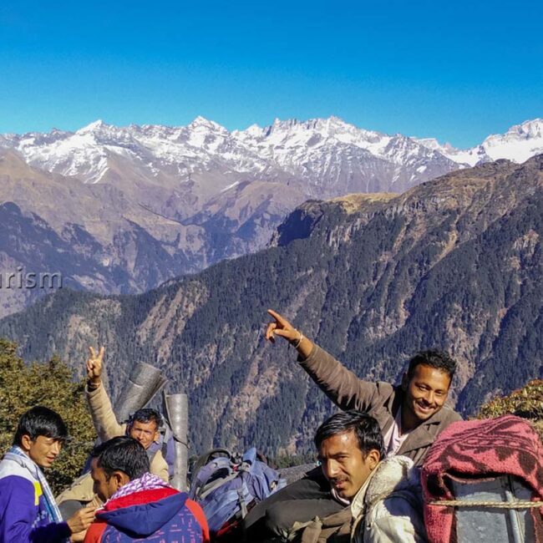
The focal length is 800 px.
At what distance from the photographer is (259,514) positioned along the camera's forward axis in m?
6.18

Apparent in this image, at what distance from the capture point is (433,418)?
642 centimetres

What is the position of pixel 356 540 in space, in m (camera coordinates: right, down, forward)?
(0.51, 1.62, 4.82)

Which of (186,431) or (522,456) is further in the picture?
(186,431)

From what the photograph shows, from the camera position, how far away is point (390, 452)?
6312mm

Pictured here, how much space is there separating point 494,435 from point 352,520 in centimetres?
126

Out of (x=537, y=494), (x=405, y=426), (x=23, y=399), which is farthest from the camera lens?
(x=23, y=399)

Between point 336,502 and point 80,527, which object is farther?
point 80,527

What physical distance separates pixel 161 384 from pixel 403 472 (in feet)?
23.6

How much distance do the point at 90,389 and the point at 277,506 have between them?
4.15 metres

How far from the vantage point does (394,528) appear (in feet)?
14.8

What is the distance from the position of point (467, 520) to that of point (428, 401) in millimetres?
2116

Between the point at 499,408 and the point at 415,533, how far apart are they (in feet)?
29.9

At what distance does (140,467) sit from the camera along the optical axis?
6.16m

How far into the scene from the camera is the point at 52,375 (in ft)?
129

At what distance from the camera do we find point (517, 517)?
13.6 ft

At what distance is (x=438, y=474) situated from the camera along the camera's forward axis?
432cm

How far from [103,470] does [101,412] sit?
3079mm

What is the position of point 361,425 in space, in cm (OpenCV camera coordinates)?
(63, 108, 560)

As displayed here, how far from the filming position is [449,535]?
14.1 feet

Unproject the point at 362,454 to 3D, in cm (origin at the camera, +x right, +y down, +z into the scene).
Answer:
(63, 126, 551)

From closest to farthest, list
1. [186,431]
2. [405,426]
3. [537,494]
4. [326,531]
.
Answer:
[537,494] < [326,531] < [405,426] < [186,431]

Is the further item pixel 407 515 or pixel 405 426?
pixel 405 426
